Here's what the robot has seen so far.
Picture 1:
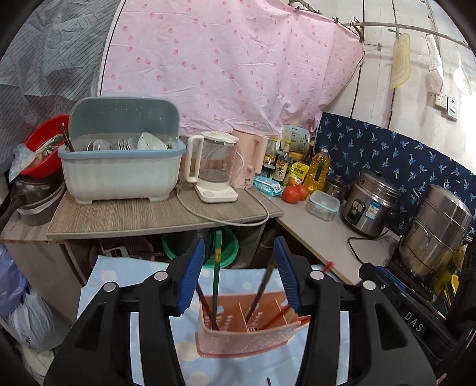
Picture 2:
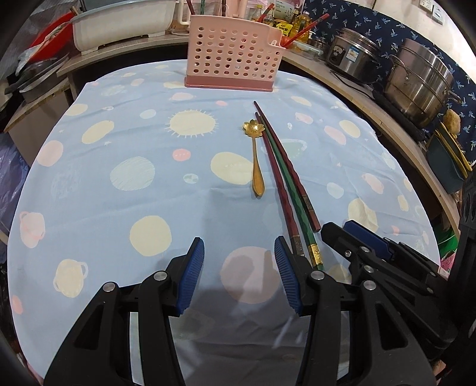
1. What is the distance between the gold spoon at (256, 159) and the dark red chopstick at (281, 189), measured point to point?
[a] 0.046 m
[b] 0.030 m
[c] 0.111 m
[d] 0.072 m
[a] 0.046 m
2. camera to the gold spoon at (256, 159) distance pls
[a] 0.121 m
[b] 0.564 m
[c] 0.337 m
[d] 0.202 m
[d] 0.202 m
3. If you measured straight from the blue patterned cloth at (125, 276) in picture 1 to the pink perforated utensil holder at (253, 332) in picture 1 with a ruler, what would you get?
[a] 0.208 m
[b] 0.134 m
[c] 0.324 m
[c] 0.324 m
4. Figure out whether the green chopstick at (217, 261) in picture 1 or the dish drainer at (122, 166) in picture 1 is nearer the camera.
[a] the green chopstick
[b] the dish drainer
[a] the green chopstick
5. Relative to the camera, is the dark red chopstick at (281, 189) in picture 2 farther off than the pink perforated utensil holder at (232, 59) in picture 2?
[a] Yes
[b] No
[b] No
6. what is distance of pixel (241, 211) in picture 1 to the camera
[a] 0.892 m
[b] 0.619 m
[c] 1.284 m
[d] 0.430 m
[b] 0.619 m
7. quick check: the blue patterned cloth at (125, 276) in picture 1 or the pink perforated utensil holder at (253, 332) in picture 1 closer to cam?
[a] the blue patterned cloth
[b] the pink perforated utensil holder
[b] the pink perforated utensil holder
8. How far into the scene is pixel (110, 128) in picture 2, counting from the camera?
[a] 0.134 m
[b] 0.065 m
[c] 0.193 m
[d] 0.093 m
[c] 0.193 m
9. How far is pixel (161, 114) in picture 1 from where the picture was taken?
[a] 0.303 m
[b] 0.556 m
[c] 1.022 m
[b] 0.556 m
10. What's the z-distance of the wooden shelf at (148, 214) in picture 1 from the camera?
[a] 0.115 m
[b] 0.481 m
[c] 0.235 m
[b] 0.481 m
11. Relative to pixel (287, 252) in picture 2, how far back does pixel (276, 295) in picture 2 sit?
0.023 m.
